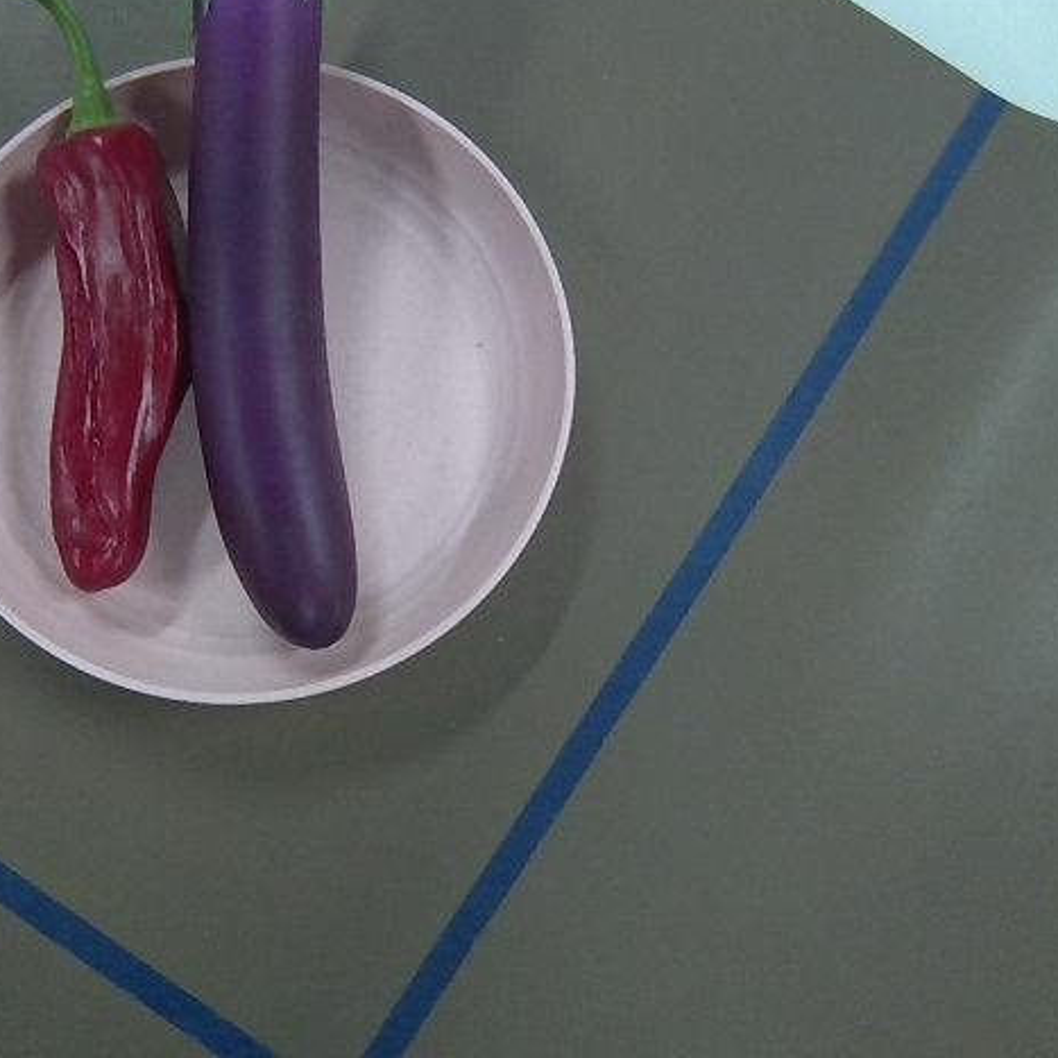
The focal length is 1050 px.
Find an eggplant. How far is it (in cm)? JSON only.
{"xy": [254, 248], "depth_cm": 28.9}
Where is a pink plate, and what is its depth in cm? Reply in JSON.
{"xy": [451, 350], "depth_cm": 33.3}
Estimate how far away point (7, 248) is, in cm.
32.3
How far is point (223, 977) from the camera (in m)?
0.314
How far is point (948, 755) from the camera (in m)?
0.328
